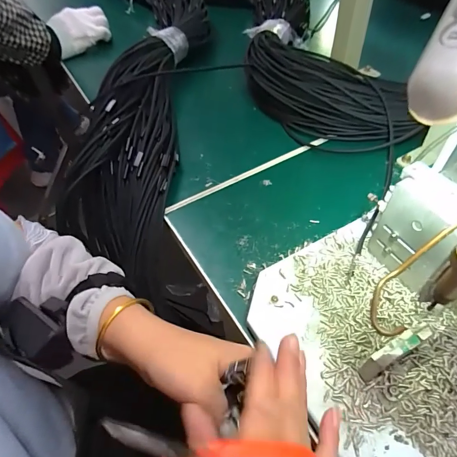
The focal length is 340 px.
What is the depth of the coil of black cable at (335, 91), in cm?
45.6
